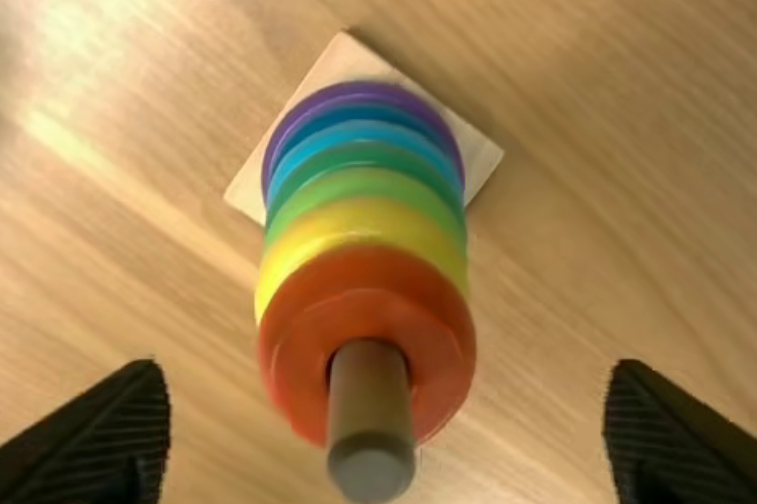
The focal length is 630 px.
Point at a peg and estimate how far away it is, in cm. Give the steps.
Location: (368, 398)
Edge pixels: (327, 422), (411, 422)
Span in pixels = 411 - 327 = 84 px
True span ~ 1.3 cm
Distance = focal length * true span / span in pixels = 630 * 1.3 / 84 = 9.8 cm
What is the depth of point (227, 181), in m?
0.273
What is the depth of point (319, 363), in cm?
12.3
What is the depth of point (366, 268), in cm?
12.6
